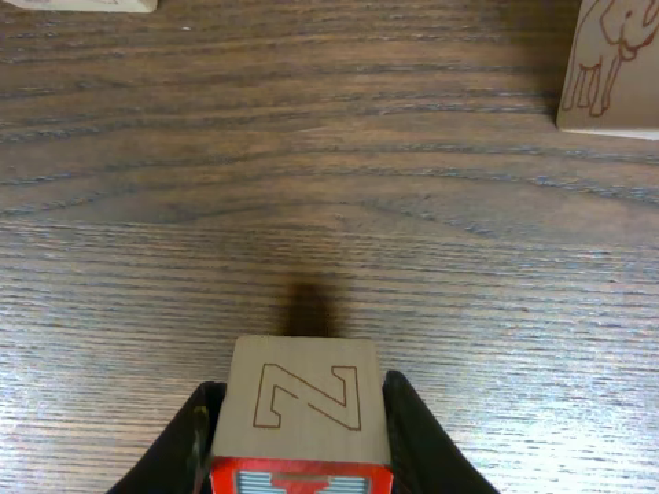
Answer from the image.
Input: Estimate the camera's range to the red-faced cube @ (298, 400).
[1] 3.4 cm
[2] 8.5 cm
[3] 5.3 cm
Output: 2
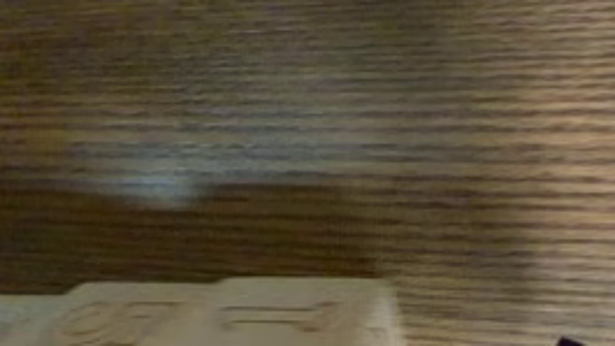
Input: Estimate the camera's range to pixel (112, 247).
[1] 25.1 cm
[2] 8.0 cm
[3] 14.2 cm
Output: 3
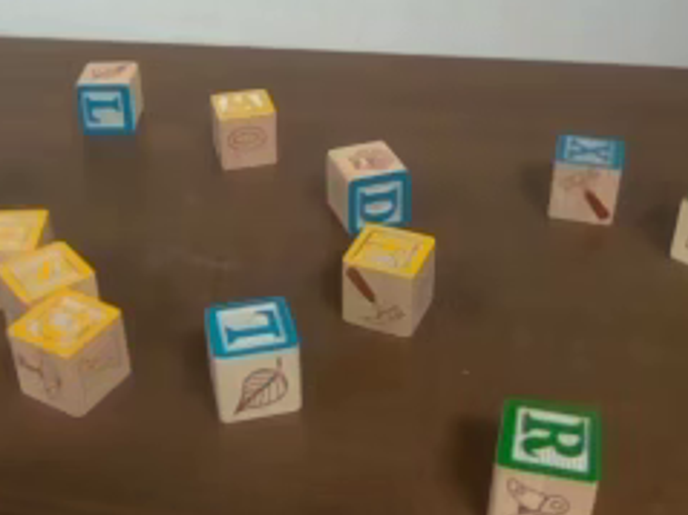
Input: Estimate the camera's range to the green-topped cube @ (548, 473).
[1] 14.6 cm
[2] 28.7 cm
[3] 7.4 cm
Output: 2
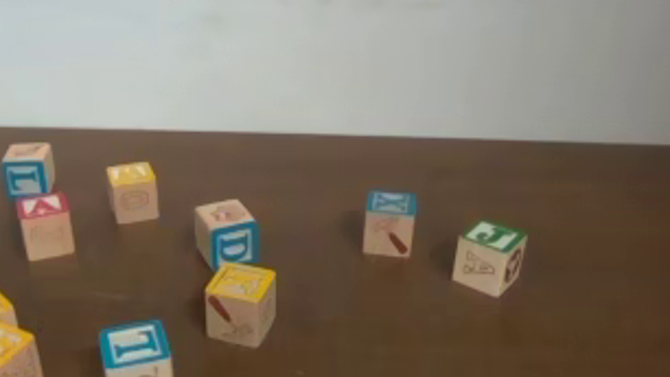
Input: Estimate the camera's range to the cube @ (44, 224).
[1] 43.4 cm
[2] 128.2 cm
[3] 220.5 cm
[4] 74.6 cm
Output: 1
